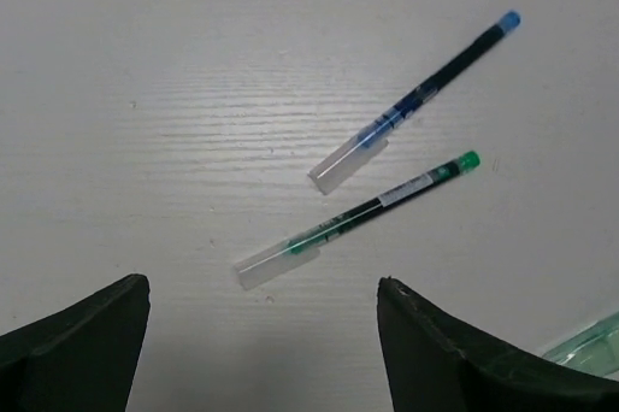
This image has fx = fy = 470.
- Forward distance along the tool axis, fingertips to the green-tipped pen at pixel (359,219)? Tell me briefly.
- 8.2 centimetres more.
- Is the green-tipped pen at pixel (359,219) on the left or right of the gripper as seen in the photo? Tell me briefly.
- Right, I think.
